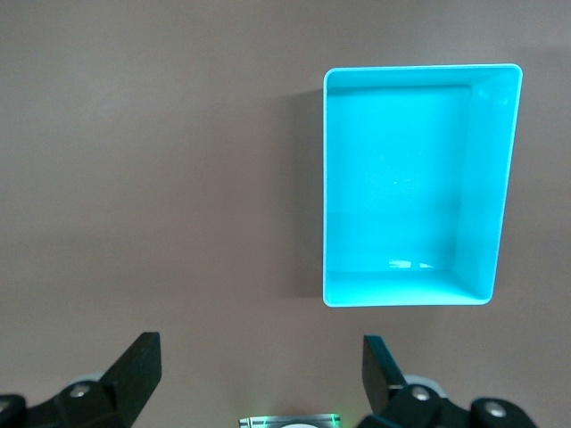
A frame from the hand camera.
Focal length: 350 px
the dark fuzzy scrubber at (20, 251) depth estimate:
Not visible
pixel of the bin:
(486, 177)
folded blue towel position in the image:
Can't see any folded blue towel
